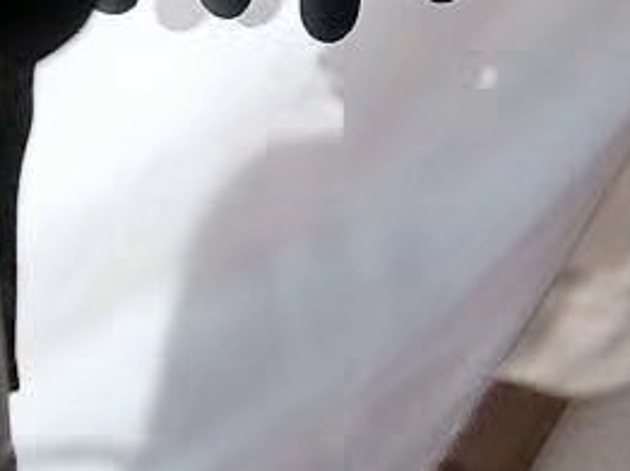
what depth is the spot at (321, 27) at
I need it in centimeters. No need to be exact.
Roughly 20 centimeters.
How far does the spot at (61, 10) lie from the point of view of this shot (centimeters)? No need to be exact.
Roughly 6 centimeters.
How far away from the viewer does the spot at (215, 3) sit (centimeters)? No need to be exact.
Roughly 19 centimeters.
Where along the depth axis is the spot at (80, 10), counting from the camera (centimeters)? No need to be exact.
Roughly 7 centimeters.
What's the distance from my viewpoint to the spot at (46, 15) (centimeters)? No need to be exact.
Roughly 6 centimeters.
